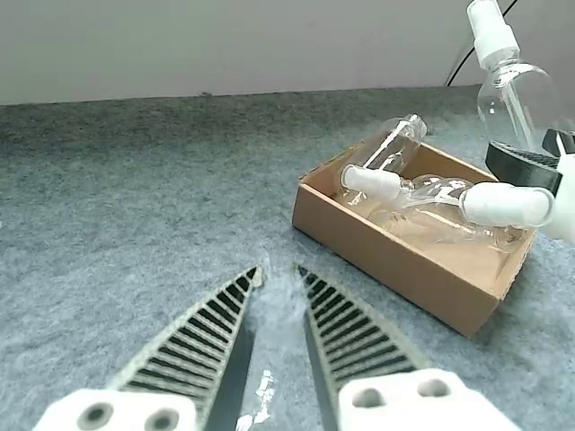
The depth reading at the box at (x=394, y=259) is 27.2 centimeters.
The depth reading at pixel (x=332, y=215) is 28.9 centimeters.
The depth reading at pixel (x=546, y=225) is 19.1 centimeters.
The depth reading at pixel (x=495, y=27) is 25.3 centimeters.
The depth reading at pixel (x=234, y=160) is 38.2 centimeters.
